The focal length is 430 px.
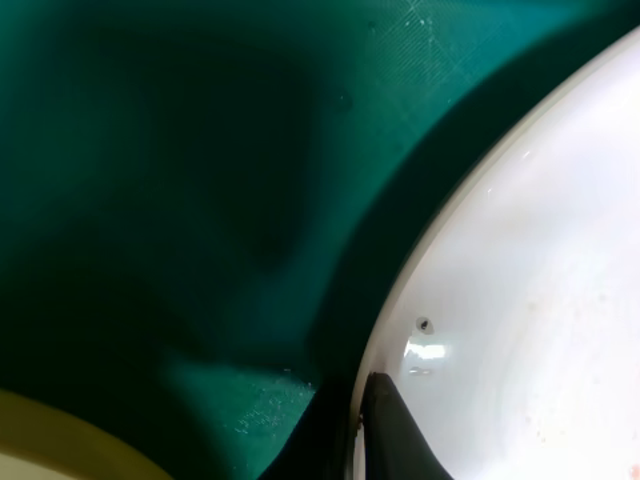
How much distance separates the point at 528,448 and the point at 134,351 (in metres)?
0.095

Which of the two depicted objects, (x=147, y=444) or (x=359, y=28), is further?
(x=147, y=444)

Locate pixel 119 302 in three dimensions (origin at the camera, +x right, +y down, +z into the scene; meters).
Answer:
(-0.039, 0.012, 0.088)

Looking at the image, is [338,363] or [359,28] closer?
[359,28]

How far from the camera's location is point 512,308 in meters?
0.089

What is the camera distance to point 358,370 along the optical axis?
9.4 cm

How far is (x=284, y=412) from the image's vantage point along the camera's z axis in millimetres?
100

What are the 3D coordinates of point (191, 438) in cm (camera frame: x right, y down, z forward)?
(-2.9, 4.5, 10.0)

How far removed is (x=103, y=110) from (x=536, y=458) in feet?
0.401

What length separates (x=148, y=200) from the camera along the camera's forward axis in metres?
0.081

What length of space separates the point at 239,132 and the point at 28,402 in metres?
0.066

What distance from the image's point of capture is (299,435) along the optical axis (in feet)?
0.218

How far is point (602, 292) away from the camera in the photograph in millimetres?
90

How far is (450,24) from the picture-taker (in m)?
0.074

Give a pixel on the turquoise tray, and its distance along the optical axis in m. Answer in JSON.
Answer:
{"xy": [128, 159], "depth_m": 0.079}

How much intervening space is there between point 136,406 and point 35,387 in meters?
0.020

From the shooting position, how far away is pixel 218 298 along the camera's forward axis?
3.49 inches
